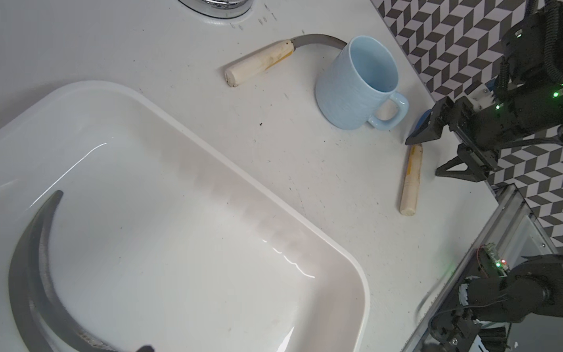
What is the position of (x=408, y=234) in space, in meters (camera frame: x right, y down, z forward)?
(0.205, 0.091, 0.434)

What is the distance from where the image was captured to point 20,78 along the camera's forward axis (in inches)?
10.71

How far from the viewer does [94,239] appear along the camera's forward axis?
25.2 cm

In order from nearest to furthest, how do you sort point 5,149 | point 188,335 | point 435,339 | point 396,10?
point 5,149, point 188,335, point 435,339, point 396,10

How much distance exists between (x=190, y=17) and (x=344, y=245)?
0.37 metres

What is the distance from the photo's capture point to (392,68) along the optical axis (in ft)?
1.33

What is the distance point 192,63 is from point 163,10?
8.0 centimetres

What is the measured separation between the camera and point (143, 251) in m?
0.27

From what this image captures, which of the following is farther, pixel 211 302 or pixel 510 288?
pixel 510 288

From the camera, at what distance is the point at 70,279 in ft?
0.77

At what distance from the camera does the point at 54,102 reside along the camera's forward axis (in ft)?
0.72

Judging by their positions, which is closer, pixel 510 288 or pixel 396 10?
pixel 510 288

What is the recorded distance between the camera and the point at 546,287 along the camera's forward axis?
1.014 ft

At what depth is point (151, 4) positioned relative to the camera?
1.202ft

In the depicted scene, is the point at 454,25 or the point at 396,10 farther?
the point at 396,10

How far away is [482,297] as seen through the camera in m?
0.37

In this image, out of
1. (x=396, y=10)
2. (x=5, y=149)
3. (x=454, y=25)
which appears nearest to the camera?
(x=5, y=149)

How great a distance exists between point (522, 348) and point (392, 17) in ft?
2.18

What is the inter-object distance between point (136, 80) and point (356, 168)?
32.8 centimetres

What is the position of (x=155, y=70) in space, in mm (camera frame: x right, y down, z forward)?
(-158, -121, 338)

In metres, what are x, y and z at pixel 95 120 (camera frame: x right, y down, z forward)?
(-0.197, -0.053, 0.279)

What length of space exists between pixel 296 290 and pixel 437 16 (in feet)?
1.93

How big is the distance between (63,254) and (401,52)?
64.4cm
